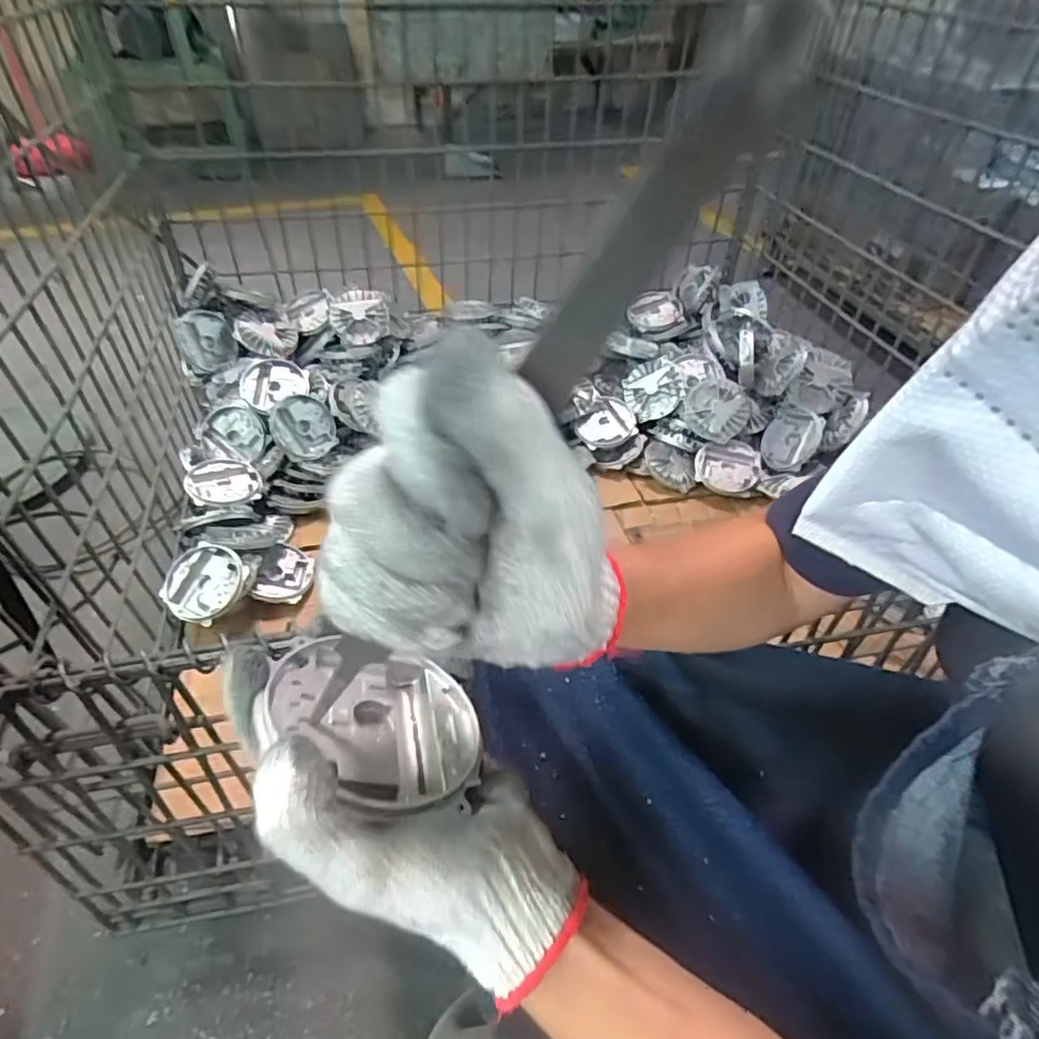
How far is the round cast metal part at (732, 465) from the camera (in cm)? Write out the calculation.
Endpoints: (694, 469), (763, 470)
Real size ~ 12.1 cm
Size in the image = sqrt((763 - 694)**2 + (470 - 469)**2) = 69 px
Focal length ~ 610 px
Distance from the camera = focal length * real size / size in the image = 610 * 12.1 / 69 = 107.0 cm
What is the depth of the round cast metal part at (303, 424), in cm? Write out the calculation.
Endpoints: (268, 427), (337, 427)
Real size ~ 11.6 cm
Size in the image = 337 - 268 = 69 px
Distance from the camera = focal length * real size / size in the image = 610 * 11.6 / 69 = 102.6 cm
